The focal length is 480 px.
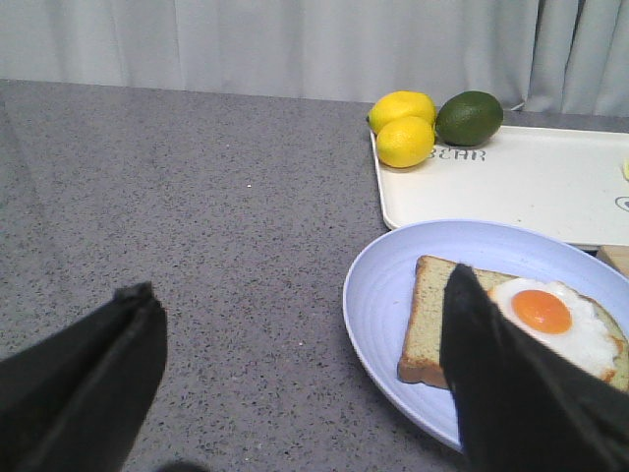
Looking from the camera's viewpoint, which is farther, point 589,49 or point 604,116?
point 604,116

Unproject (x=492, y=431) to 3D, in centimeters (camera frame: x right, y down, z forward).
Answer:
(3.2, 3.9, 8.8)

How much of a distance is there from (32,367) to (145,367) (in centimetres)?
2.7

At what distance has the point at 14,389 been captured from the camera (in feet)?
0.211

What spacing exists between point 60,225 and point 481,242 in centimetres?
37.7

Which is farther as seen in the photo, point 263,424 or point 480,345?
point 263,424

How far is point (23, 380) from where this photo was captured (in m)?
0.067

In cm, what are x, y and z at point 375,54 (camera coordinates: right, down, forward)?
(8.9, -23.4, 70.9)

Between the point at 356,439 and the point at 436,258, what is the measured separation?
16.2cm

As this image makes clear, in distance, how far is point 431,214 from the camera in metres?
0.485

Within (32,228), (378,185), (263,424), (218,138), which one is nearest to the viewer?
(263,424)

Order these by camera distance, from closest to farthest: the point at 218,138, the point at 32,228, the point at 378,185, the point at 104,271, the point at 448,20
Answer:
the point at 104,271 → the point at 32,228 → the point at 378,185 → the point at 218,138 → the point at 448,20

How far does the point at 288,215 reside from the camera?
18.62 inches

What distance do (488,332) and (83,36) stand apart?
76.5 cm

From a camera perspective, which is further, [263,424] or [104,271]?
[104,271]

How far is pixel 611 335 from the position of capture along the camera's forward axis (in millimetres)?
321

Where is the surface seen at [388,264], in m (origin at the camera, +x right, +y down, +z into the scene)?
(0.060, 0.041, 0.394)

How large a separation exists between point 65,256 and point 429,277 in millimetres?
299

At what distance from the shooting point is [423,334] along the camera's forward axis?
322mm

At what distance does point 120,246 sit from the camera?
421 millimetres

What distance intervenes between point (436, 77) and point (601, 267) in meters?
0.427

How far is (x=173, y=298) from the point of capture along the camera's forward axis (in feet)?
1.214

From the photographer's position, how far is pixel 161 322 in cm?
10.0
